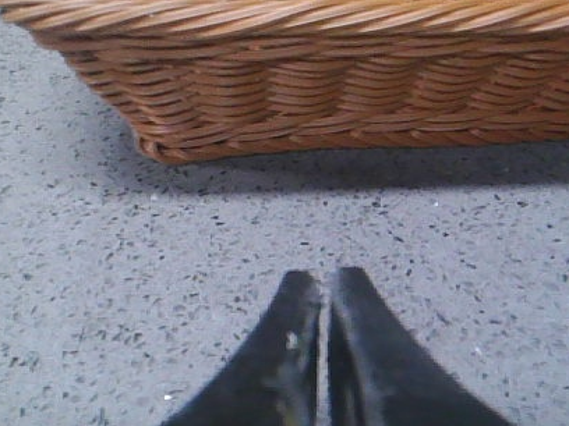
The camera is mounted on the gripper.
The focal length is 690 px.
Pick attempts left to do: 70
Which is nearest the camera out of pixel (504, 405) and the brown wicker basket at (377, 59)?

Pixel (504, 405).

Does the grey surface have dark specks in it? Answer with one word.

Yes

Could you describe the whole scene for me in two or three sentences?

A brown woven basket rests on a pale grey speckled surface, with only part of it in view along the top of the photo. Blurry dark gripper fingers reach in from the bottom, and the surface between them and the basket is clear.

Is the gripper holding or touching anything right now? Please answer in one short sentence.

The gripper doesn't appear to be holding anything.

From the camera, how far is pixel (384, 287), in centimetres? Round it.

18 centimeters.

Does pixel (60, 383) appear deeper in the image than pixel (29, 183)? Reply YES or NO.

NO.

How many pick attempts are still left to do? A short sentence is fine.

There are 70 pick attempts left to do.

